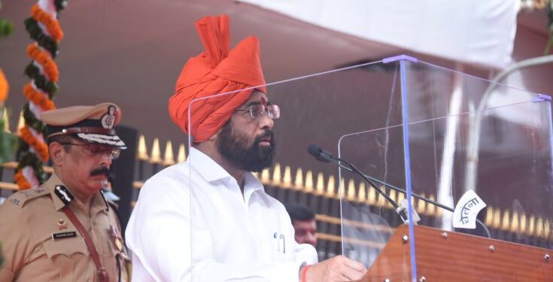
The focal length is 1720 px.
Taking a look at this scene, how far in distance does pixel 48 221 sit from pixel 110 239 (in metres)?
0.55

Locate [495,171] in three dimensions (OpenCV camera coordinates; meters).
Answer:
(0.67, 0.09, 5.28)

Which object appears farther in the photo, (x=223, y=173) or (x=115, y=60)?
(x=115, y=60)

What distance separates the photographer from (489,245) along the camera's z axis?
15.6ft

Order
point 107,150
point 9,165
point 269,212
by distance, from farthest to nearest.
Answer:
point 9,165, point 107,150, point 269,212

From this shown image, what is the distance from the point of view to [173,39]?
10.8 meters

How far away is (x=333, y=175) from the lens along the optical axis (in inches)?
189

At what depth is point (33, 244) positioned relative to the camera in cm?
719

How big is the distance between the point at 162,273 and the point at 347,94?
950 mm

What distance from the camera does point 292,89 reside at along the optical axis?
484 cm

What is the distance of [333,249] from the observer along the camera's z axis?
4646 millimetres

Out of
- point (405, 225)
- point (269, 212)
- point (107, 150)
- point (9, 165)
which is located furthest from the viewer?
point (9, 165)

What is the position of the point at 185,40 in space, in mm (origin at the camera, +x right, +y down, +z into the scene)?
(-576, -633, 10884)

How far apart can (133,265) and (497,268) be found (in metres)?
1.37

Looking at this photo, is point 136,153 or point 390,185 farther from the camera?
point 136,153

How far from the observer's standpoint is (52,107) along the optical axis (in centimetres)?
846

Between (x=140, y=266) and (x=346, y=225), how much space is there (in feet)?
3.38

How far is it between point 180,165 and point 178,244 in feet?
2.08

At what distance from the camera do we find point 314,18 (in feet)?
30.5

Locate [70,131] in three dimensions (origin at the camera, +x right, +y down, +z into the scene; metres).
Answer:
(-0.95, -0.05, 7.96)

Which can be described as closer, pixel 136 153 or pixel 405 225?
pixel 405 225

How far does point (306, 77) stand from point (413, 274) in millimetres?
848

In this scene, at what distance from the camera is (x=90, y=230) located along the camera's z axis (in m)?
7.72
